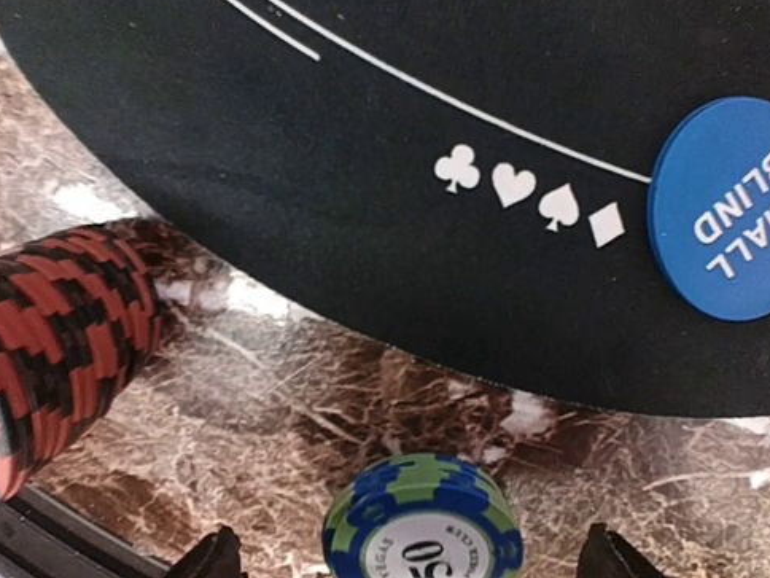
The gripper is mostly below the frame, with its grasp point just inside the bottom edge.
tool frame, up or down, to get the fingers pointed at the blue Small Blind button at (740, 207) In the end effector's frame, pointing straight at the blue Small Blind button at (740, 207) requires the gripper to move up.
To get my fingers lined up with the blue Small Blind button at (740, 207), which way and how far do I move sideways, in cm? For the fingers to line up with the blue Small Blind button at (740, 207), the hand should shift 6.9 cm to the right.
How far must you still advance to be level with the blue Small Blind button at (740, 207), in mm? The gripper's remaining advance to be level with the blue Small Blind button at (740, 207) is 35 mm.
